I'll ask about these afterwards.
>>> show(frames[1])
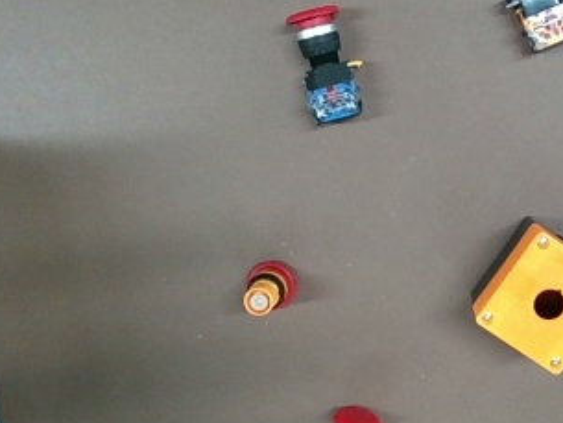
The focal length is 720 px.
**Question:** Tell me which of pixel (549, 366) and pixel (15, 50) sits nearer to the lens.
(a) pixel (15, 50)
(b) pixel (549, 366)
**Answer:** (b) pixel (549, 366)

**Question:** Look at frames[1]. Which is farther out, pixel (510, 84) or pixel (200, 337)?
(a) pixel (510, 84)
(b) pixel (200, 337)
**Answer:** (b) pixel (200, 337)

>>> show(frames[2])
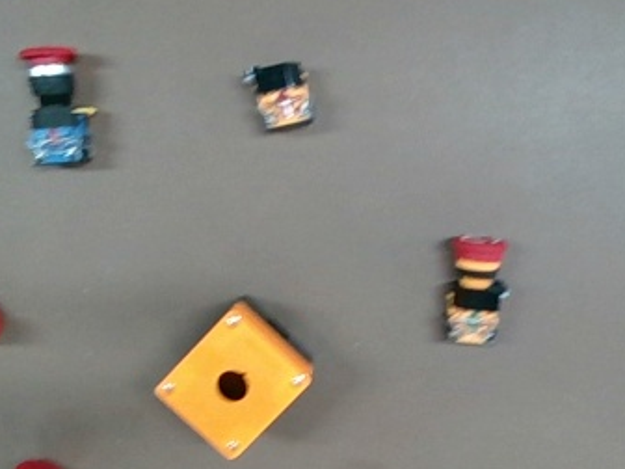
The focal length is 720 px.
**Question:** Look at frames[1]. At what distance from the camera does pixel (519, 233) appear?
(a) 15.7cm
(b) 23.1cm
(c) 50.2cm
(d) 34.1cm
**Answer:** (c) 50.2cm

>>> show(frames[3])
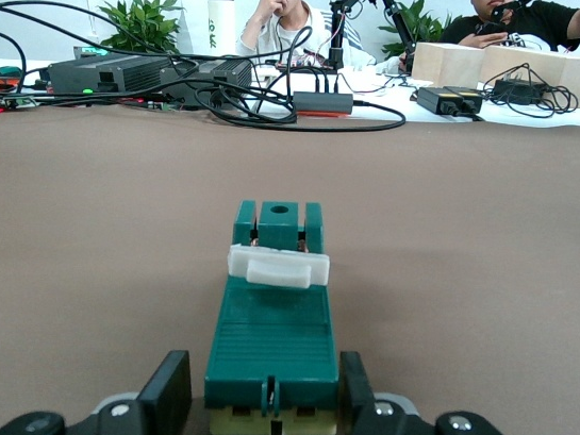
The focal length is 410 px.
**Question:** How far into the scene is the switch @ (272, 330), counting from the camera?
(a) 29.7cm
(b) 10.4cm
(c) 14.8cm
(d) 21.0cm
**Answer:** (c) 14.8cm

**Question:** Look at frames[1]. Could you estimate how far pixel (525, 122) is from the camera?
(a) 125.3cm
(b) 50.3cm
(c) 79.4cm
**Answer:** (b) 50.3cm

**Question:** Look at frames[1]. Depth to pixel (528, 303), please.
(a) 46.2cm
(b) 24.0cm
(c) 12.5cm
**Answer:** (a) 46.2cm

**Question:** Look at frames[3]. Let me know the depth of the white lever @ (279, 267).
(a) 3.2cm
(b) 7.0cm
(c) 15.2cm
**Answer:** (c) 15.2cm

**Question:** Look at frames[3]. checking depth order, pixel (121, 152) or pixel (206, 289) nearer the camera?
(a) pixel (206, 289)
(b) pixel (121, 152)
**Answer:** (a) pixel (206, 289)

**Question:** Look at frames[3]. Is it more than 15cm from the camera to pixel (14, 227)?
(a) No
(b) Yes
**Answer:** (b) Yes

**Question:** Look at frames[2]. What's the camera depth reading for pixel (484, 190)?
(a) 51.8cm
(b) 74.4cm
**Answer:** (a) 51.8cm

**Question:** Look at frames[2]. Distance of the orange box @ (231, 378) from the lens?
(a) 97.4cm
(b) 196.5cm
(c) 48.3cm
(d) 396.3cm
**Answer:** (c) 48.3cm

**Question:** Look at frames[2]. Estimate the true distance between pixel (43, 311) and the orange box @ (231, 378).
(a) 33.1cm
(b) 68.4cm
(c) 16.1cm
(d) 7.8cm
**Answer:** (c) 16.1cm

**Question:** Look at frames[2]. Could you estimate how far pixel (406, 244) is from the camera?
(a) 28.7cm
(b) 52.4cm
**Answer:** (b) 52.4cm

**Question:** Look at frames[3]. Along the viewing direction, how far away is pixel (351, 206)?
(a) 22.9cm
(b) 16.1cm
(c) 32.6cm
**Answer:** (c) 32.6cm

